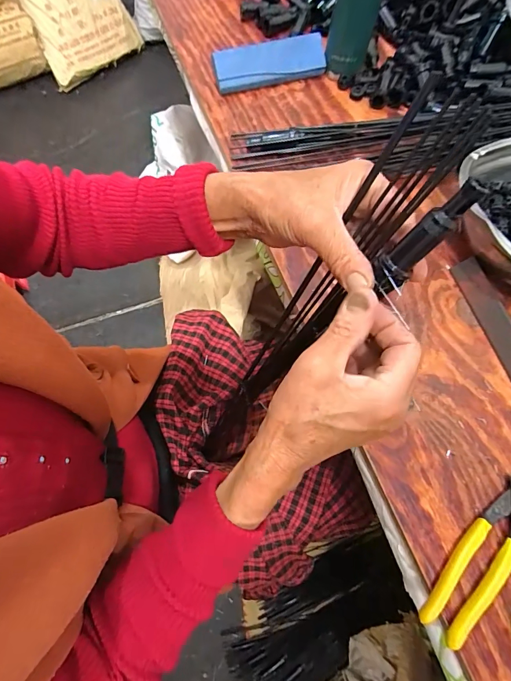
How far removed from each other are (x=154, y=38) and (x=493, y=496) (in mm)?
2539

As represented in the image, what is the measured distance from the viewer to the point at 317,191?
0.269 m

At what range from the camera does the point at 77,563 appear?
178 millimetres

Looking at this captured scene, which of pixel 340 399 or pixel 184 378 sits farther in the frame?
pixel 184 378

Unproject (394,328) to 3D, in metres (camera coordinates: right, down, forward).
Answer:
(0.091, -0.005, 0.255)

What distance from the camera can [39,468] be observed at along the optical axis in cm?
20.3

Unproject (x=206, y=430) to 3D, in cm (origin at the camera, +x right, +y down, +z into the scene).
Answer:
(-7.5, 13.4, 50.5)

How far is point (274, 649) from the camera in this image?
0.862m

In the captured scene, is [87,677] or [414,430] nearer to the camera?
[87,677]

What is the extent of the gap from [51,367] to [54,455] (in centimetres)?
6.4

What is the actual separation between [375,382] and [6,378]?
8.21 inches

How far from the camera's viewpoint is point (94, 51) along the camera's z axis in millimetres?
1900

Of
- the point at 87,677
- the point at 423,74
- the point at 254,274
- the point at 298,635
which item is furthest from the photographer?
the point at 298,635

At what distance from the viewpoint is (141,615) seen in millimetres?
217

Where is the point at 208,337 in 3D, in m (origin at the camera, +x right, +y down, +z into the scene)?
(-0.079, 0.000, 0.562)

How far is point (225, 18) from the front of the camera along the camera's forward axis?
2.201 feet

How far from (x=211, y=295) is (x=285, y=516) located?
557mm

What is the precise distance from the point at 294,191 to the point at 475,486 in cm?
32.1

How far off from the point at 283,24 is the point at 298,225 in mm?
576

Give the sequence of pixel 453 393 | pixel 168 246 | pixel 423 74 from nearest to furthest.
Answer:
pixel 168 246 → pixel 453 393 → pixel 423 74

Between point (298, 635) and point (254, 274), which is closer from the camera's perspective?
point (254, 274)

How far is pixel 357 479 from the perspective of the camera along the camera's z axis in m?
0.564

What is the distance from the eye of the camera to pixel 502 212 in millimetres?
467
